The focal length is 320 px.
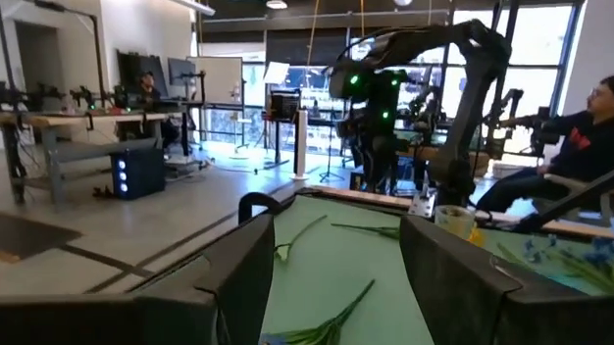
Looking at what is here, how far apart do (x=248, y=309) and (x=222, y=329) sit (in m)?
0.017

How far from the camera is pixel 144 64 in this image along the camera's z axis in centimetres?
363.1

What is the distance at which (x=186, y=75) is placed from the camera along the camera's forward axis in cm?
374.6

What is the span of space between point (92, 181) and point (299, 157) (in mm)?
2354

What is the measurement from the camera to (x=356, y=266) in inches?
20.48

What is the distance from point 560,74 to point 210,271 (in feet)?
15.510

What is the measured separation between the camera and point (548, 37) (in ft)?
11.738

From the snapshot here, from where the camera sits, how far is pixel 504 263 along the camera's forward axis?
0.228 ft

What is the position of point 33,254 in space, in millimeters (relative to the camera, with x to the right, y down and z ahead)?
(-1780, 534, 2045)

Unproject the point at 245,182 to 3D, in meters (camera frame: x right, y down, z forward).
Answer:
(-0.737, 0.125, 3.823)

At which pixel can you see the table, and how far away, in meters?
(334, 281), 0.472 meters

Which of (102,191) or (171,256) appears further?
(102,191)

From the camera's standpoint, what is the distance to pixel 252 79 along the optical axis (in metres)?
4.607

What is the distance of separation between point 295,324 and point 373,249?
0.249 metres

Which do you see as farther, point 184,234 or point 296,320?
point 184,234

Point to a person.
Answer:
[580, 134]

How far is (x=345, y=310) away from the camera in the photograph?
39.8cm

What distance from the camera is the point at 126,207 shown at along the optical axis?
2.918 meters

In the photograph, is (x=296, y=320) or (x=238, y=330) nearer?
(x=238, y=330)
